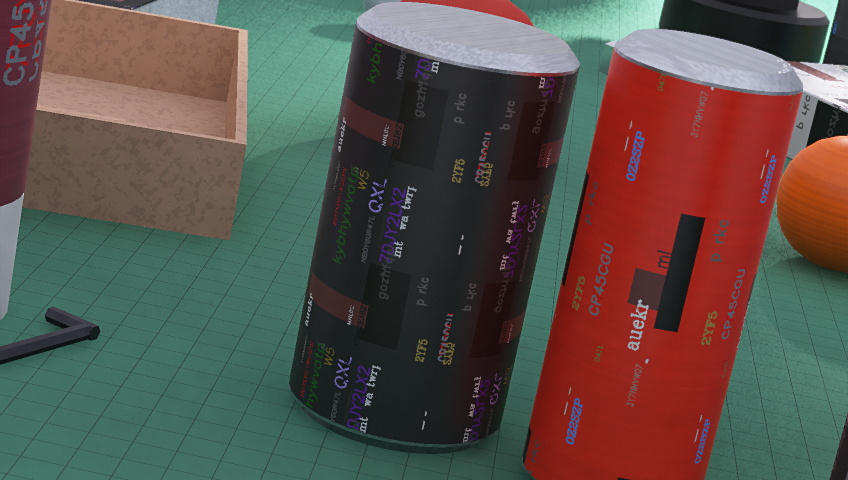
Compare the depth of the spot at pixel (299, 230) and the spot at pixel (365, 295); which is closer to the camera? The spot at pixel (365, 295).
camera to the can @ (431, 225) longer than camera to the spot at pixel (735, 381)? (yes/no) No.
The spot at pixel (143, 226) vs the spot at pixel (589, 479): how much deeper into the scene is the first? 18 cm.
From where the camera stands, is the spot at pixel (305, 247) or the spot at pixel (11, 61) closer? The spot at pixel (11, 61).
